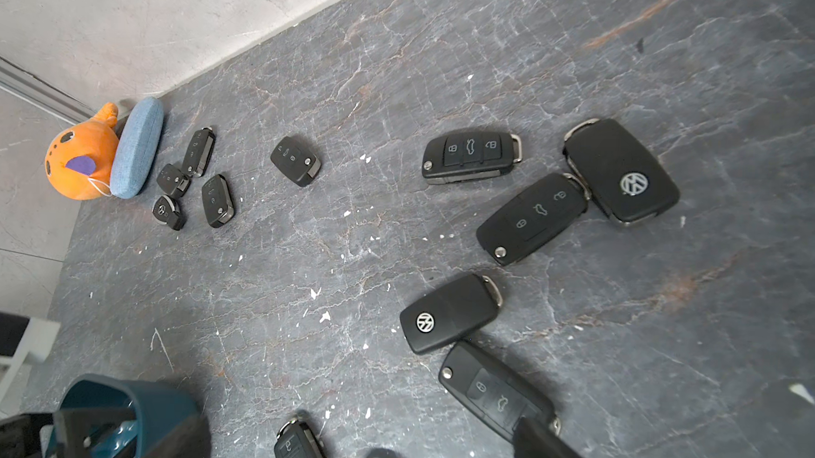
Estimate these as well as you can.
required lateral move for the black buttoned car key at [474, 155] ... Right.
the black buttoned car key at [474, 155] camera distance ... 22.3 cm.
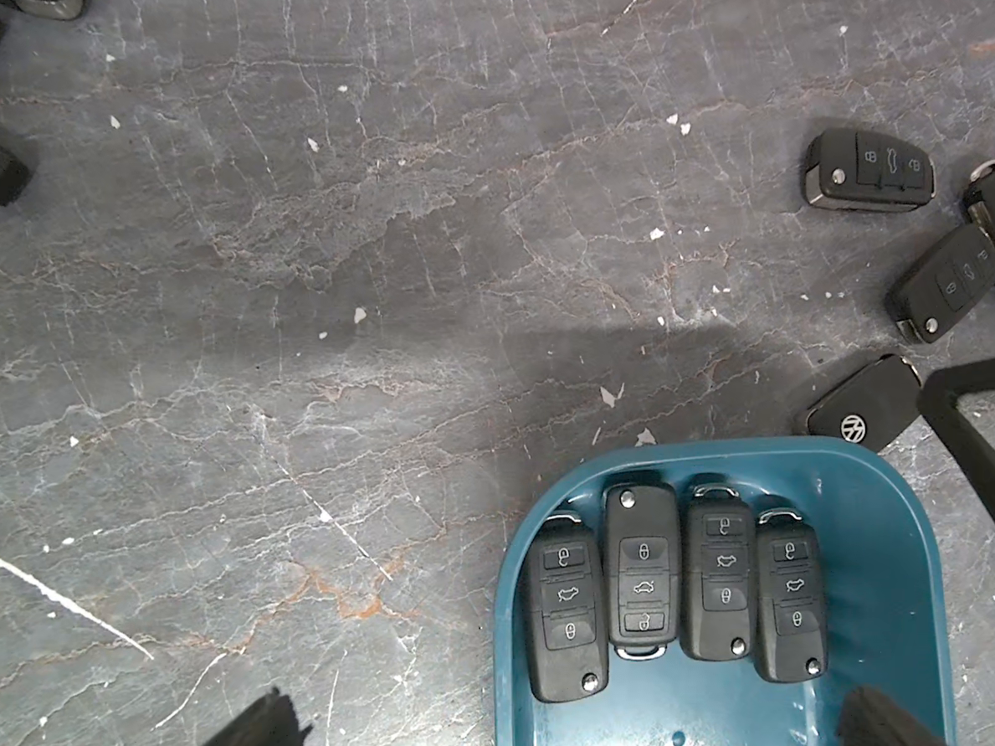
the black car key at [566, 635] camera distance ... 22.3 cm.
